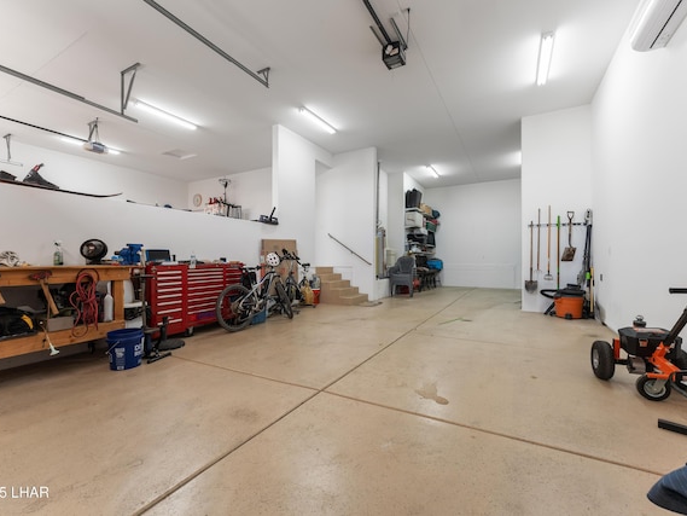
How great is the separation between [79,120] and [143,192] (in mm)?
3500

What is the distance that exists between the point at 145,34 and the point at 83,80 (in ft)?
5.64

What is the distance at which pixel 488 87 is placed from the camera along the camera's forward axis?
4.64 meters

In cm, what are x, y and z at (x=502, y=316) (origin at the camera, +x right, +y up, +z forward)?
(283, -103, 509)

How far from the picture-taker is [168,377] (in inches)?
98.7

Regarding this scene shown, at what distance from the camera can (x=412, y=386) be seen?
7.44ft

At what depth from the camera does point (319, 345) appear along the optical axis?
3.42m

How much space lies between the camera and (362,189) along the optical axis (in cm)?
711

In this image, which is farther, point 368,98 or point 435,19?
point 368,98

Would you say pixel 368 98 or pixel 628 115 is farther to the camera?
pixel 368 98

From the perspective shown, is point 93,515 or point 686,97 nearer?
point 93,515

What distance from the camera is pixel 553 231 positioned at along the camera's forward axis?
17.5 feet

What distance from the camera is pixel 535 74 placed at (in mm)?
4276

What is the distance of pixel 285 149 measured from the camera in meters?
6.02

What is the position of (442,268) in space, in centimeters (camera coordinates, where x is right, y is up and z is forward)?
(370, -41, 1075)

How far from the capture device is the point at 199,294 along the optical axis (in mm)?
3930

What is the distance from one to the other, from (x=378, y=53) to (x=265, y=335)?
159 inches

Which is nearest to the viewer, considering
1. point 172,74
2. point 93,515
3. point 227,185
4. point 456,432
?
point 93,515

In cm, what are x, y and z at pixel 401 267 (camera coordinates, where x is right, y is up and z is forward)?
(163, -27, 808)

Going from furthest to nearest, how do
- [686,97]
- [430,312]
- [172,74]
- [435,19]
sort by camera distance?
1. [430,312]
2. [172,74]
3. [435,19]
4. [686,97]

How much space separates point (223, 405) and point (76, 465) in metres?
0.74

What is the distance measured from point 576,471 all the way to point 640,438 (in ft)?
1.96

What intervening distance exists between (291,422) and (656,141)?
4.03m
